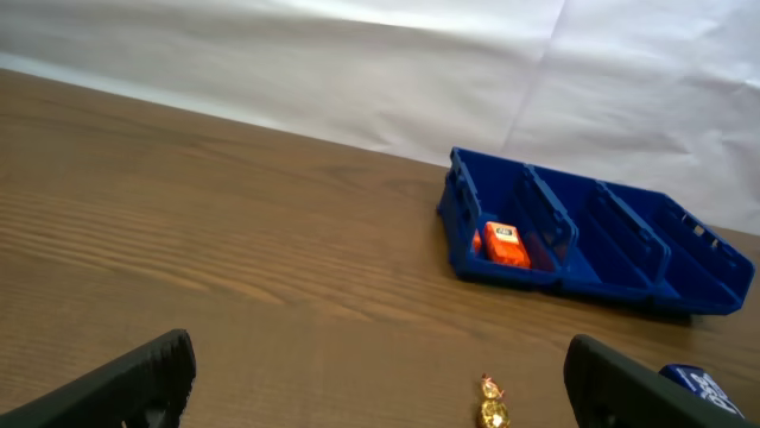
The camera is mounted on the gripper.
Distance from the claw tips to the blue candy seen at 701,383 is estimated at 13.9 inches.
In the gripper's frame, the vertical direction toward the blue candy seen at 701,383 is down.
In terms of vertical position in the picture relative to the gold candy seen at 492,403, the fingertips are further up.
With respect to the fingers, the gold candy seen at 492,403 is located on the right.
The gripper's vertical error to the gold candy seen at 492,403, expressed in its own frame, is 6.5 inches down.
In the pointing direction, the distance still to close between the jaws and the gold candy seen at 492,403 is 4.6 inches.
